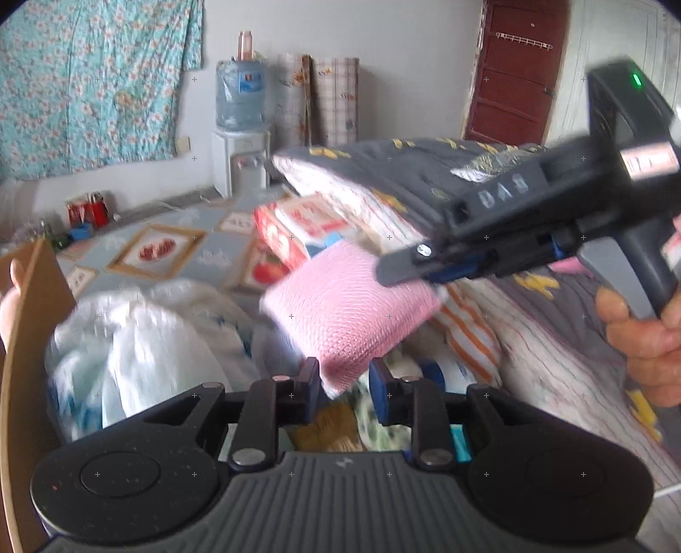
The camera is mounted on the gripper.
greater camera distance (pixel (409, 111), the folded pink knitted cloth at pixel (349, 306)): pixel (409, 111)
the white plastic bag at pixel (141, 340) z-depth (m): 0.17
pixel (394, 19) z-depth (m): 1.54
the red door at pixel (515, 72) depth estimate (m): 1.88
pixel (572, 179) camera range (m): 0.08
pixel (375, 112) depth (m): 1.95
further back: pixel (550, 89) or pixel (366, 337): pixel (550, 89)
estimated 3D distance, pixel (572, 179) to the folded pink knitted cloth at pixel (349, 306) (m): 0.13
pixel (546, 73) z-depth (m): 1.67
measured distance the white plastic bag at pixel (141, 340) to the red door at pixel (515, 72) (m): 2.93
